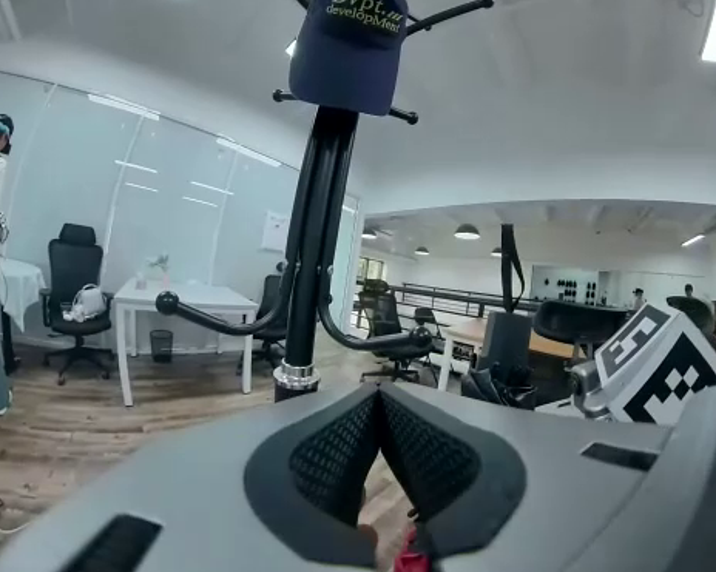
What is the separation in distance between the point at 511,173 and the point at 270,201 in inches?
115.57

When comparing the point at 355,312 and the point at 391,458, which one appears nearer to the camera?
the point at 391,458

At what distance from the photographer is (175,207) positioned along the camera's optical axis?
2.00 m

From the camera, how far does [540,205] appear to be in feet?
6.61

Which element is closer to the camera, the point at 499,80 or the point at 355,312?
the point at 499,80

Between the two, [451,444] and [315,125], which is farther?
[315,125]

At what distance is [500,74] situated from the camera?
60.54 inches

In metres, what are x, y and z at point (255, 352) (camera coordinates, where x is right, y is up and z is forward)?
(-1.109, -0.726, 2.431)

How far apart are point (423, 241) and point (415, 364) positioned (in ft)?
7.66

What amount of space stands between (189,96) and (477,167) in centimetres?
350.0

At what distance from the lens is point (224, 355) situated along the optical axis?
244.0 centimetres

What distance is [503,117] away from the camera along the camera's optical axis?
1994mm

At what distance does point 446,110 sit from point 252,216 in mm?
2694

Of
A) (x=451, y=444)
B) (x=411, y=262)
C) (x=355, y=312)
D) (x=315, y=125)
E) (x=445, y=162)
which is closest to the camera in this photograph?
(x=451, y=444)

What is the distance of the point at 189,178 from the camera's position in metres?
2.05

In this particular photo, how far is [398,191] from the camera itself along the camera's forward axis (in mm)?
3292

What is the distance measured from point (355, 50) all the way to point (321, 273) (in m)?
0.24

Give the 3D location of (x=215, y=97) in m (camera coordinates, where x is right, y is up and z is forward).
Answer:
(-1.734, 2.124, 2.011)

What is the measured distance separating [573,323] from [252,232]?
2963mm

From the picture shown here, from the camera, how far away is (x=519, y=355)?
0.447 ft

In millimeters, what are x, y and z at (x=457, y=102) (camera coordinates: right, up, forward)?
(1124, 2129, 2064)

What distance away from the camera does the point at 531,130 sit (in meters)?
1.84

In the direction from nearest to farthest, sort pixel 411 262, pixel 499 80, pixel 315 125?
pixel 315 125 → pixel 499 80 → pixel 411 262
